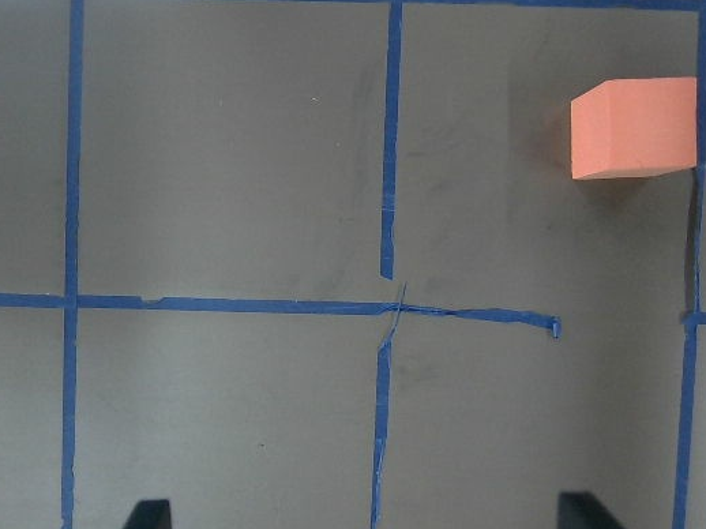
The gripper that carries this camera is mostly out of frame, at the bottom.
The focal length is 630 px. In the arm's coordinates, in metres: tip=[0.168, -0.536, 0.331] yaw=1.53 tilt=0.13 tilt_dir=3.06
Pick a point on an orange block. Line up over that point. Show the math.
Orange block: at (633, 124)
Spot straight below the gripper: (331, 365)
Error right in the picture: about 0.205 m
Error up in the picture: about 0.167 m
Picture right, in the arm's axes = (cos(yaw), sin(yaw)) = (cos(1.53), sin(1.53)) = (0.041, 0.999)
Picture up, in the arm's axes = (-sin(yaw), cos(yaw)) = (-0.999, 0.041)
Move = error right * picture right + error up * picture up = 0.205 * (0.041, 0.999) + 0.167 * (-0.999, 0.041) = (-0.158, 0.212) m
New position = tip + move = (0.168, -0.536) + (-0.158, 0.212) = (0.010, -0.324) m
Distance to move = sqrt((-0.158)^2 + 0.212^2) = 0.264 m
Lined up before moving (within 0.02 m)? 0.264 >= 0.02, so no
